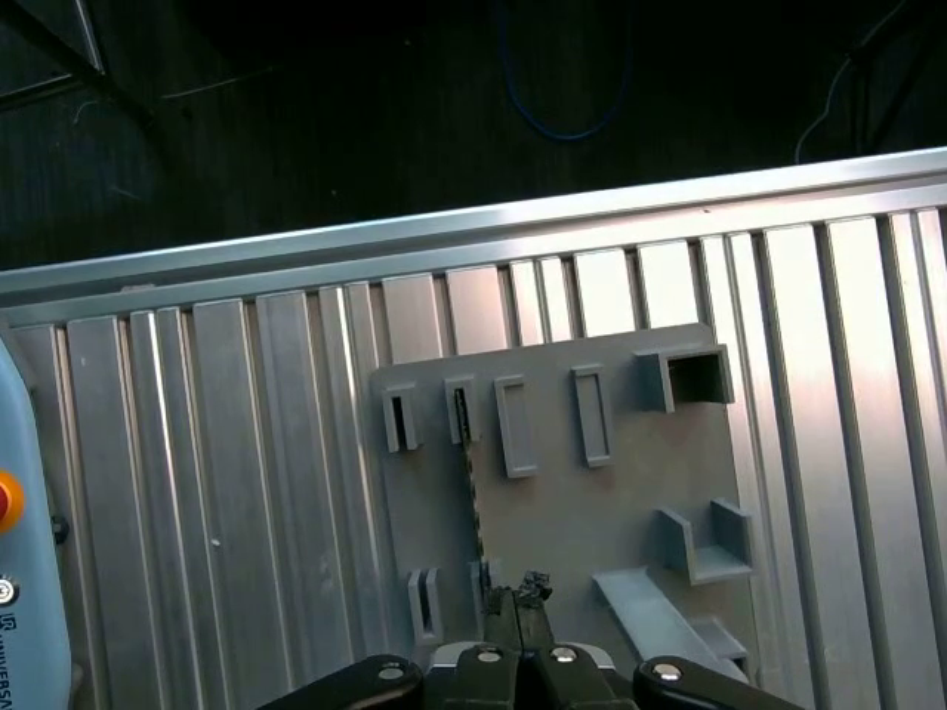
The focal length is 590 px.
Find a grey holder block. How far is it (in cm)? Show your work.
Position in the image: (682, 376)
Edges: (640, 384), (728, 374)
Size in the image = √((728 - 640)² + (384 - 374)²) = 89 px
Real size ≈ 5.0 cm
Depth = focal length · real size / size in the image = 590 · 5.0 / 89 = 33.1 cm
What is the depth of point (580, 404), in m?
0.344
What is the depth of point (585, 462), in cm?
35.3
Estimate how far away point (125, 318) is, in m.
0.361
